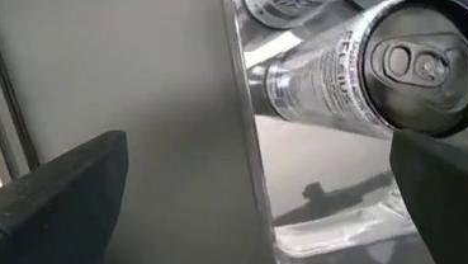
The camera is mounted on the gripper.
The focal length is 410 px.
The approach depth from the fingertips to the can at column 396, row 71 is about 48 mm.
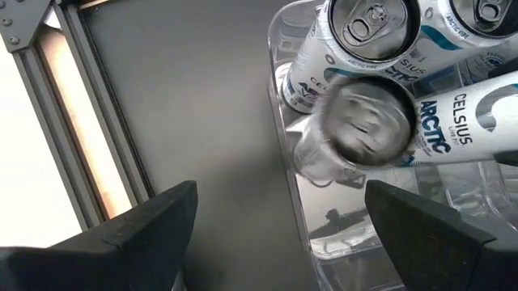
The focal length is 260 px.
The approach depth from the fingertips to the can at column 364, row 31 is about 67 mm.
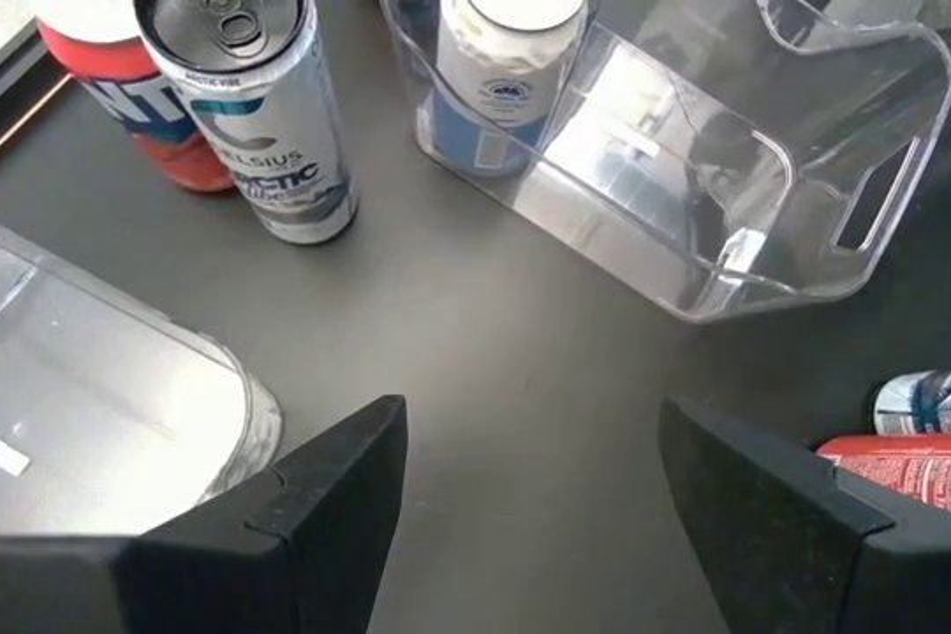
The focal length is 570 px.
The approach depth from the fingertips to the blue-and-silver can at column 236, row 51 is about 108 mm.
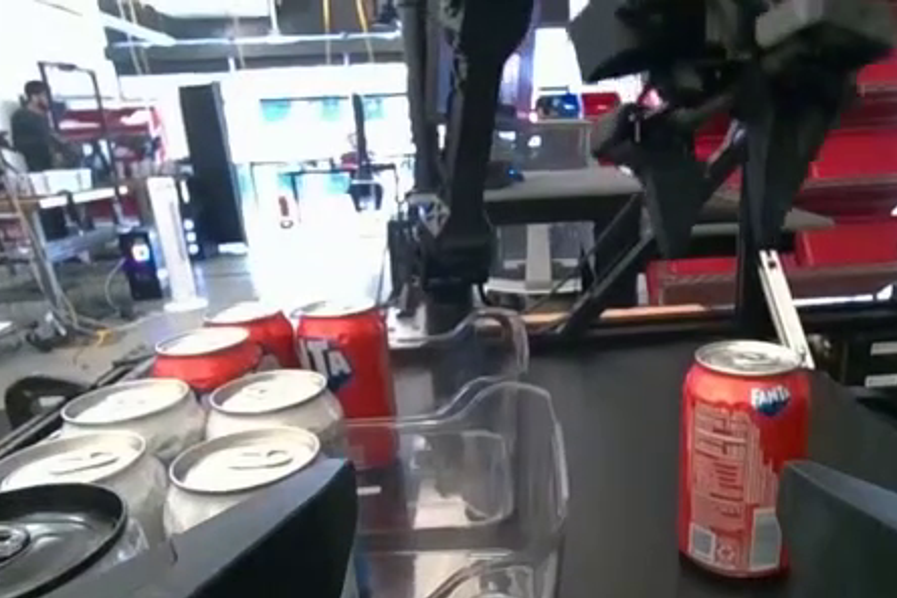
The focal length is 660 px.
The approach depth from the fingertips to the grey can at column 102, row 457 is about 135 mm.
